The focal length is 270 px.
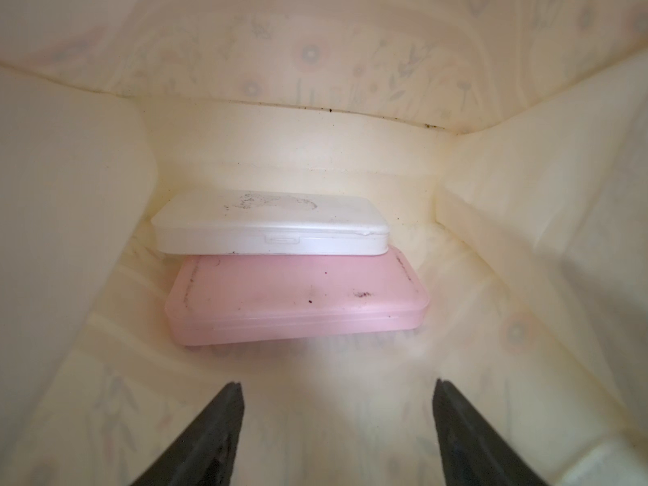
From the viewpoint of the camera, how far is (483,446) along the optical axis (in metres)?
0.06

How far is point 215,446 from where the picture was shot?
77 millimetres

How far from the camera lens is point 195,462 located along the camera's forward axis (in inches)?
2.65

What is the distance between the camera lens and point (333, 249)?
0.782 feet

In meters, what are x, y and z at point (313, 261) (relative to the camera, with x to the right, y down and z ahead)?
(-0.008, 0.015, 0.238)

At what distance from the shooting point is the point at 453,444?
80 millimetres

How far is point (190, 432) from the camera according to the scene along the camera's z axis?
2.86 inches

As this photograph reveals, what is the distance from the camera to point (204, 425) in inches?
2.95

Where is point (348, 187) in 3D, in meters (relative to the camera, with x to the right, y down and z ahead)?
(0.028, -0.056, 0.296)

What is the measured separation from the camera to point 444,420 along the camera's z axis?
3.36 inches

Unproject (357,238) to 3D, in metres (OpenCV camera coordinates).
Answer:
(0.030, -0.004, 0.236)

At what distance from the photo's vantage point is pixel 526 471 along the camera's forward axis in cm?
5.8
